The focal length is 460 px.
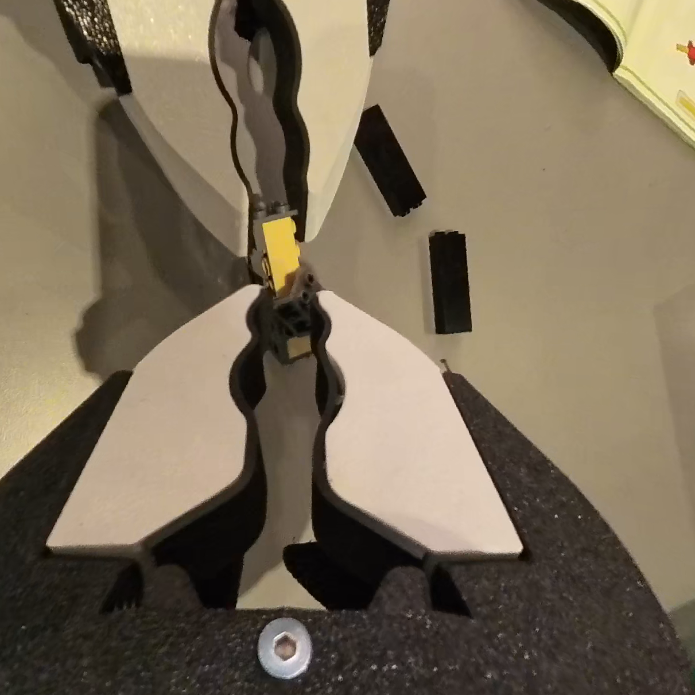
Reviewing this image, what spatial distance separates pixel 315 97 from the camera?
0.412ft

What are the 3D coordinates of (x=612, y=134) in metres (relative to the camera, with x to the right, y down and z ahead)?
(0.151, -0.126, 0.288)

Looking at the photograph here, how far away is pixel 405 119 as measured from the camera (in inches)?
8.84

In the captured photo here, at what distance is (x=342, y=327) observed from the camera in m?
0.109

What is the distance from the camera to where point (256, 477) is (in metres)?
0.076

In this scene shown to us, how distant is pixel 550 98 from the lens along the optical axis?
26.5 cm

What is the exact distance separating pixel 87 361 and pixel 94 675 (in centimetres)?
14.4

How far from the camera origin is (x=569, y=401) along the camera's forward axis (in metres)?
0.280

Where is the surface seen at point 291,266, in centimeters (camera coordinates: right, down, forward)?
(-1.9, -2.7, 14.8)

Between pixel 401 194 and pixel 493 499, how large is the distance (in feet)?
0.558

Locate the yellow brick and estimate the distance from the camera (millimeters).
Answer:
[278,246], 144 millimeters

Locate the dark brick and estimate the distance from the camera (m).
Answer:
(292,329), 0.153 m

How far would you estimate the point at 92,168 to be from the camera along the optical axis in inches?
6.42

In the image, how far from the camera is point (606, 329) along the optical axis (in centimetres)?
29.0
